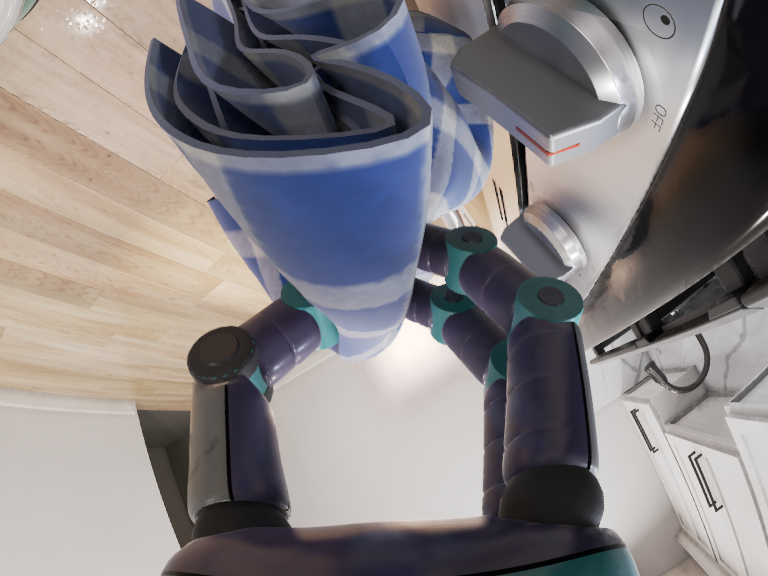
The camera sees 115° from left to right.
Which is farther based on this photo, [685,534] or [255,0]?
[685,534]

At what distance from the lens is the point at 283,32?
74mm

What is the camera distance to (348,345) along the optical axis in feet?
0.346

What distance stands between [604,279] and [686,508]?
2191 millimetres

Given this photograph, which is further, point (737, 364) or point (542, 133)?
point (737, 364)

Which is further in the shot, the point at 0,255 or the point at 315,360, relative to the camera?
the point at 315,360

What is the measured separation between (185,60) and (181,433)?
12.874 ft

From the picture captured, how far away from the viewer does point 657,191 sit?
0.114 m

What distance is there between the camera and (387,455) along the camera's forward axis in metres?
2.403

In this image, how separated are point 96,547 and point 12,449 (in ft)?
2.178

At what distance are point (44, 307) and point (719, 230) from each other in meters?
1.735

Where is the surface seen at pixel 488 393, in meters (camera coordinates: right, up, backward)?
(0.024, -0.025, -0.085)

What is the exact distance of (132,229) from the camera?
105.7 centimetres

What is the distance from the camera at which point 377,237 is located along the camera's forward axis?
0.050m

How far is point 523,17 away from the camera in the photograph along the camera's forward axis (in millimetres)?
88

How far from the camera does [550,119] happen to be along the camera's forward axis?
93 millimetres

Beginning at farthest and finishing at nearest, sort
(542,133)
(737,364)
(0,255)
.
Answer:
(737,364), (0,255), (542,133)

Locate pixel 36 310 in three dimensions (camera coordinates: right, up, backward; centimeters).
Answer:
(-135.5, -8.8, -105.6)

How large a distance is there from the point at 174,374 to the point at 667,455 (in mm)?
2808

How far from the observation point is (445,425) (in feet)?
7.610

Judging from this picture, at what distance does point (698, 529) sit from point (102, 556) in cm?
313.3

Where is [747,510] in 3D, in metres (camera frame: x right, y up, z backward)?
(1.179, -0.722, -0.681)

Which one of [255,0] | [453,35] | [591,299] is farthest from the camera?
[591,299]
